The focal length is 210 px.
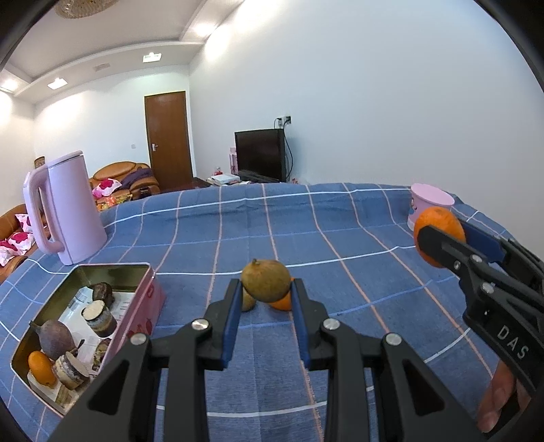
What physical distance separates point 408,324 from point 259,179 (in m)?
1.808

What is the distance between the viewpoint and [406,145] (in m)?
0.849

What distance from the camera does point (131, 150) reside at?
10.349ft

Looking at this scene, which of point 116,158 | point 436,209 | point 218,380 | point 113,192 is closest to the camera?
point 436,209

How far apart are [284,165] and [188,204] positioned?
130.2 centimetres

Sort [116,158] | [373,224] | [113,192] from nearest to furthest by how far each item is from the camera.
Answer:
[373,224], [113,192], [116,158]

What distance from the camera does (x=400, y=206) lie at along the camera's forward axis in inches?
15.42

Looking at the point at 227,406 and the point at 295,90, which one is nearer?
the point at 227,406

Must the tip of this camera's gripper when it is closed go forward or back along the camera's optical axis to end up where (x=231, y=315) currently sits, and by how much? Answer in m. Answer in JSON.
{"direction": "back", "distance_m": 0.045}

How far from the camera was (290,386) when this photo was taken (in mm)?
130

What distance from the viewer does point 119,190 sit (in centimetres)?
258.4

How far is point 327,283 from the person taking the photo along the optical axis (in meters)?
0.240

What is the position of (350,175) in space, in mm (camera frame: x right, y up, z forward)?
(549, 373, 1243)

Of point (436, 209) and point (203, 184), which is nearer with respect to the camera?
point (436, 209)

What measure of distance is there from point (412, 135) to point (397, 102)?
0.197m

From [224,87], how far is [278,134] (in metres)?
1.490

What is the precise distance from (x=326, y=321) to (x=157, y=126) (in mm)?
4450

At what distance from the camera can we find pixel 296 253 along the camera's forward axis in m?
0.302

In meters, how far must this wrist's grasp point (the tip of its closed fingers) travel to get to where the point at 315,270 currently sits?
0.149

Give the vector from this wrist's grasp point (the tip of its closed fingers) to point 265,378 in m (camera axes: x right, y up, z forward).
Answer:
(0.000, -0.083, 0.008)

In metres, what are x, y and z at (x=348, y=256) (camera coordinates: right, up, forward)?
(0.121, -0.035, 0.287)

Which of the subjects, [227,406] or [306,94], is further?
[306,94]

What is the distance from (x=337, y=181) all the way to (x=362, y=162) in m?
0.246

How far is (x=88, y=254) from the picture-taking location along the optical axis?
0.308 m

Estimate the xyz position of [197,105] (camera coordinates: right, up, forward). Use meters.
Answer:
(-1.274, 2.348, 3.166)

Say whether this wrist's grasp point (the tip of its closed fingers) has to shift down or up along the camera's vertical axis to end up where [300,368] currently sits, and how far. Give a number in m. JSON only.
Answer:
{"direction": "down", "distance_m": 0.078}

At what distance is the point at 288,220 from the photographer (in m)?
0.383
